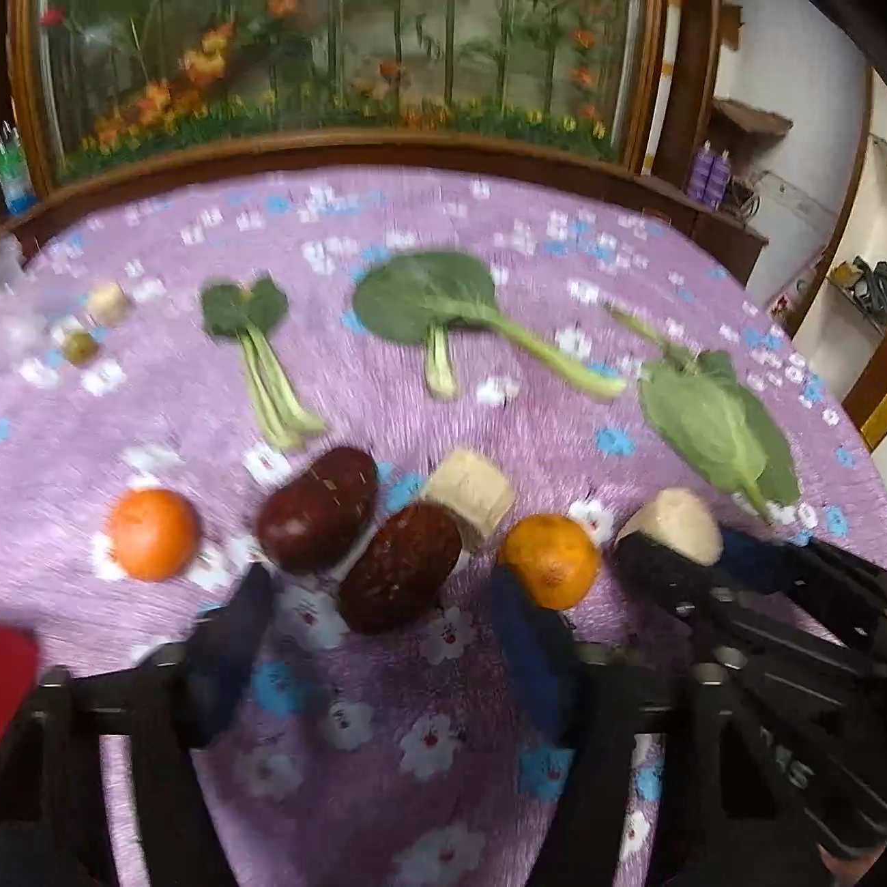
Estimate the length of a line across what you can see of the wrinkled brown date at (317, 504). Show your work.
True span ≈ 2.8 cm
Endpoints: (297, 478), (351, 547)
Apparent span = √((351 − 297)² + (547 − 478)²) = 88 px
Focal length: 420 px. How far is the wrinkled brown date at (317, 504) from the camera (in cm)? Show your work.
Distance = focal length × true span ÷ apparent span = 420 × 2.8 ÷ 88 = 13.4 cm
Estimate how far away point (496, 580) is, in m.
0.116
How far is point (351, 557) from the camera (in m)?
0.142
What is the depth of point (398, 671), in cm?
12.0
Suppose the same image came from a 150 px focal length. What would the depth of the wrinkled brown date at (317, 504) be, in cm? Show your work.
Distance = focal length × true span ÷ apparent span = 150 × 2.8 ÷ 88 = 4.8 cm
